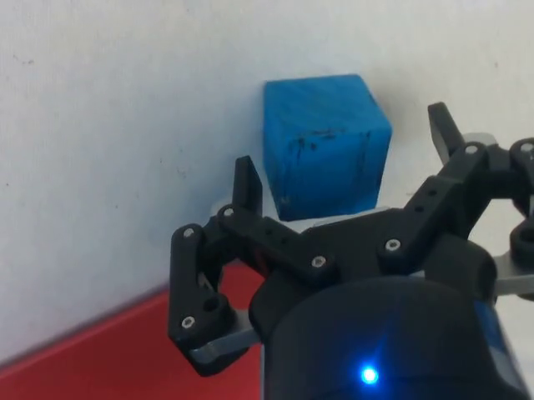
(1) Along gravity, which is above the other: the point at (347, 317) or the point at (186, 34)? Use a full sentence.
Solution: Of the point at (347, 317) and the point at (186, 34), the point at (347, 317) is higher.
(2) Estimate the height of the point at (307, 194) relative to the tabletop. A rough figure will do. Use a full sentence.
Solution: Relative to the tabletop, the height of the point at (307, 194) is 5 cm.
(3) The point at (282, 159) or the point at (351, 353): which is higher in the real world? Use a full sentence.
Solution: The one that's higher is the point at (351, 353).
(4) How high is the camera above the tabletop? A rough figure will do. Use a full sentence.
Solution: The camera is 22 cm above the tabletop.
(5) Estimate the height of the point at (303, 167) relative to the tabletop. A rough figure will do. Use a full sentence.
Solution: Relative to the tabletop, the height of the point at (303, 167) is 5 cm.
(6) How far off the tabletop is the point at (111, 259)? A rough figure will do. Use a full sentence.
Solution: Measured up from the tabletop, the point at (111, 259) is at 0 cm.
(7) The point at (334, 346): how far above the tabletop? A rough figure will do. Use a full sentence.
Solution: The point at (334, 346) is 16 cm above the tabletop.
